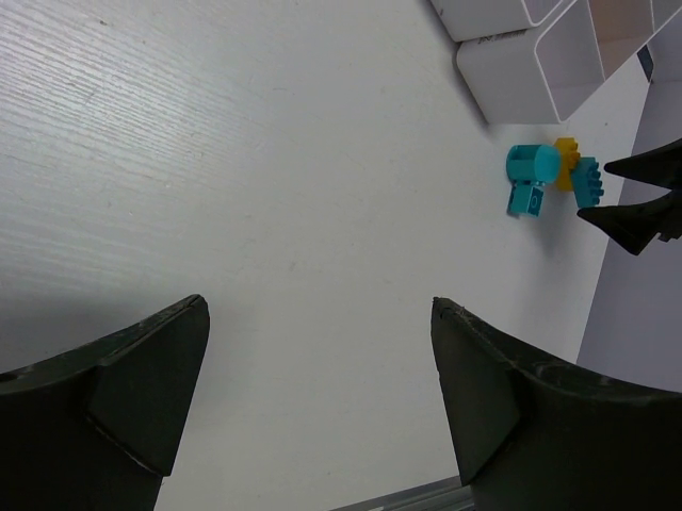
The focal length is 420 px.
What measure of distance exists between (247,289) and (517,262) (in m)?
0.369

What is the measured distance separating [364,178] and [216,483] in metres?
0.243

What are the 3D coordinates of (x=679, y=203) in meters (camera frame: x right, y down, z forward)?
(0.332, -0.053, 0.396)

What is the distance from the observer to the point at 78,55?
0.628 feet

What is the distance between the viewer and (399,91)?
0.329 meters

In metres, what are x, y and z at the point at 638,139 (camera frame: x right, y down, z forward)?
(0.569, -0.223, 0.770)

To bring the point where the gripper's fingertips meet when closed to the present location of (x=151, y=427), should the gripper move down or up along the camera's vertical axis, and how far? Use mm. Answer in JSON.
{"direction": "down", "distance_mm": 26}

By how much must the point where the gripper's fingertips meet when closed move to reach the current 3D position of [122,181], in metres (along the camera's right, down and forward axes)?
(-0.103, -0.057, 0.063)

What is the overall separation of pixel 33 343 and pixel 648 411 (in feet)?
0.782

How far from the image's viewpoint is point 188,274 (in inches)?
9.62

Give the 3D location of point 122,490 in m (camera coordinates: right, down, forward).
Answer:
(-0.046, 0.051, 0.091)

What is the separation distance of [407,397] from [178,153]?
0.310 m

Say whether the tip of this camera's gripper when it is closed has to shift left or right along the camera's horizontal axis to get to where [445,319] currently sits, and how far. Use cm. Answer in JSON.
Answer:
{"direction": "right", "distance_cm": 4.0}

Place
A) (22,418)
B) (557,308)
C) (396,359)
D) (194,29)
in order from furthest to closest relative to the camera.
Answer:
(557,308), (396,359), (194,29), (22,418)

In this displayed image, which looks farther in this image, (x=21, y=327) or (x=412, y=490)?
(x=412, y=490)

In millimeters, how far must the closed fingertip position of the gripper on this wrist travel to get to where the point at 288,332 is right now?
157

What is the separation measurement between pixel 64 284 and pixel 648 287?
33.17 inches

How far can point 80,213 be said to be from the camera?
8.01 inches

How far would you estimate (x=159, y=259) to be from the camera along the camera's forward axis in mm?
232

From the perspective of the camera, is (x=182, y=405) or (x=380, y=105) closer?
(x=182, y=405)

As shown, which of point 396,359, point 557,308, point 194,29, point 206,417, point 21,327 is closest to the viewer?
point 21,327

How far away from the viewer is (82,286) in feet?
0.688

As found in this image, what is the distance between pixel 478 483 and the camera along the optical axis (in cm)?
10.0

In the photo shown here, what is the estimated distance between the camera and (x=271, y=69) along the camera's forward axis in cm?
25.5

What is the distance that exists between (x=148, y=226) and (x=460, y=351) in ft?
0.591

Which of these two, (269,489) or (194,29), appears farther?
(269,489)

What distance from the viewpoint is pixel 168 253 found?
235mm
